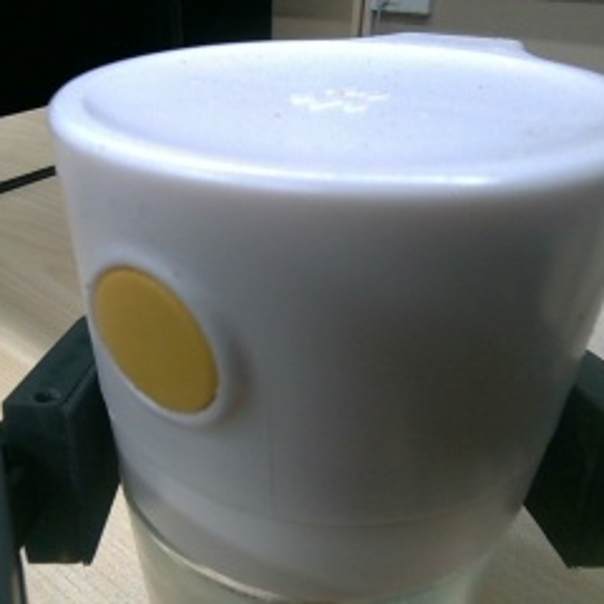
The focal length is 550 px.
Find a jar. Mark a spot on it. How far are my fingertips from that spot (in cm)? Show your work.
Where the fingertips would meet: pixel (298, 344), depth ≈ 11.2 cm
Jar: pixel (353, 328), depth ≈ 4.7 cm
Forward = object depth - fingertip depth = 4.7 - 11.2 = -6.5 cm
Right of the fingertips ≈ -0.1 cm
Down from the fingertips ≈ -0.6 cm
Distance = sqrt(forward^2 + right^2 + down^2) = sqrt((-6.5)^2 + (-0.1)^2 + (-0.6)^2) = 6.5 cm
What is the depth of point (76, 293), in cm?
25.9
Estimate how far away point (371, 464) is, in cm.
5.5
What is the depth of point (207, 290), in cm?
4.8
